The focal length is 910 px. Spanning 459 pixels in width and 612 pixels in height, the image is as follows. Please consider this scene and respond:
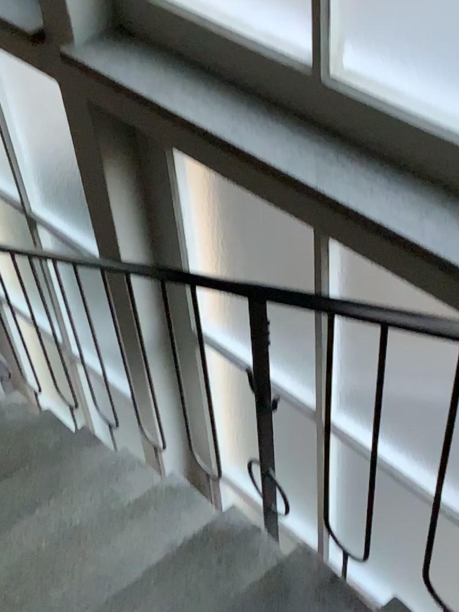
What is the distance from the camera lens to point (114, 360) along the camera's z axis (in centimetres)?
310

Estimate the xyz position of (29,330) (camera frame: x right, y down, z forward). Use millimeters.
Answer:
(-814, 100, 3770)

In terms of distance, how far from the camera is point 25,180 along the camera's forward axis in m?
3.92

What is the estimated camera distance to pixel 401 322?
1547 millimetres

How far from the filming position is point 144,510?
117 inches

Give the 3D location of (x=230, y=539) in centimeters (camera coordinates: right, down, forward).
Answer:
(0, 67, 263)

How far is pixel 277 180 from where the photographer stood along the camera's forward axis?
2085 mm

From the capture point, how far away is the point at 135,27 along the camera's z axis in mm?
2492

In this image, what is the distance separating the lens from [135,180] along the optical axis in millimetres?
2850

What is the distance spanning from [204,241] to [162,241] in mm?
181

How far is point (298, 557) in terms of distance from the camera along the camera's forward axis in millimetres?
2434

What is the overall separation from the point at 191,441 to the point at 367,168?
1.25 meters

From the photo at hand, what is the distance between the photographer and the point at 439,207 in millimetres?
1939

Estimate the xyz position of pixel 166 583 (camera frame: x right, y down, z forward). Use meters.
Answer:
(-0.17, 0.76, 2.54)
